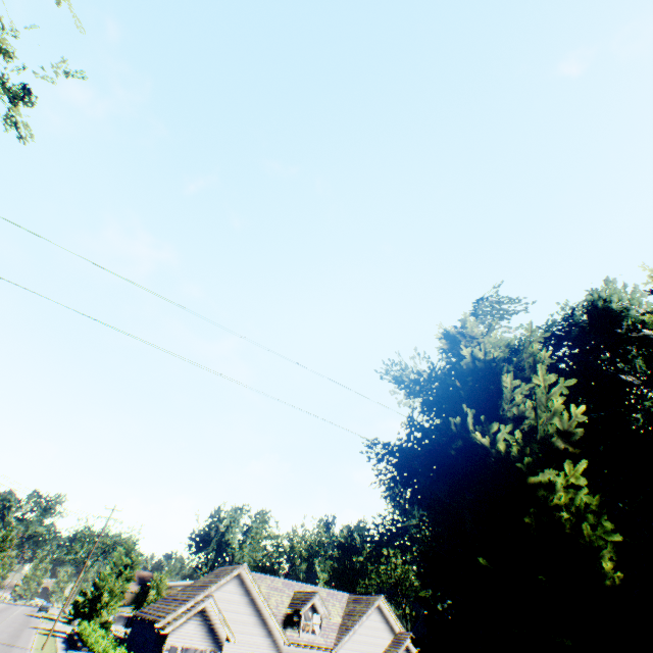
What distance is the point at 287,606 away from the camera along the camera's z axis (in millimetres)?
30156

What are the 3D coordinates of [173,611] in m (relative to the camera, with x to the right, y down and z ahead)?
(-11.03, 20.62, 23.61)

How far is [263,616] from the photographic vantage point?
26797 mm

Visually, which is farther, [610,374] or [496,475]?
[610,374]

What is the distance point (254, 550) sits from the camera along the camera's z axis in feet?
255

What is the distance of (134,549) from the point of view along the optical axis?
68750 millimetres

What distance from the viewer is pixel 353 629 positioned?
1168 inches

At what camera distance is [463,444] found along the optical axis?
5809 millimetres

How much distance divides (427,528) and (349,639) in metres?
27.1

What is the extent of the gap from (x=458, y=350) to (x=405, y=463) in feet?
14.3

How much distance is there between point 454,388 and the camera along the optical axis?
7125mm

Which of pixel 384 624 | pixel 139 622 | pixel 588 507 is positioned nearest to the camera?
pixel 588 507

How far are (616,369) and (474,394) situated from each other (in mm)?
5743

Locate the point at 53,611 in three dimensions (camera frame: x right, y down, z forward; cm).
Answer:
(-6672, 6971, 7981)

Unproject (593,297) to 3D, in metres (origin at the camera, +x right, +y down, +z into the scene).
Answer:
(7.33, -0.80, 8.97)

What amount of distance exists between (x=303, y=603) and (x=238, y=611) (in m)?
6.12

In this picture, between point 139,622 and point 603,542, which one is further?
point 139,622

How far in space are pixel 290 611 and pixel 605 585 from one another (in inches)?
1336

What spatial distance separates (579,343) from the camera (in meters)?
9.19

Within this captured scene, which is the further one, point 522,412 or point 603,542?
point 522,412

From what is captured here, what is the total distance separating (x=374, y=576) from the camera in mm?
66062

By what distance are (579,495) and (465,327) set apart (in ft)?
15.6

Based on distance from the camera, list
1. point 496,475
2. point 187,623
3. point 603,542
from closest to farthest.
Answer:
point 603,542
point 496,475
point 187,623
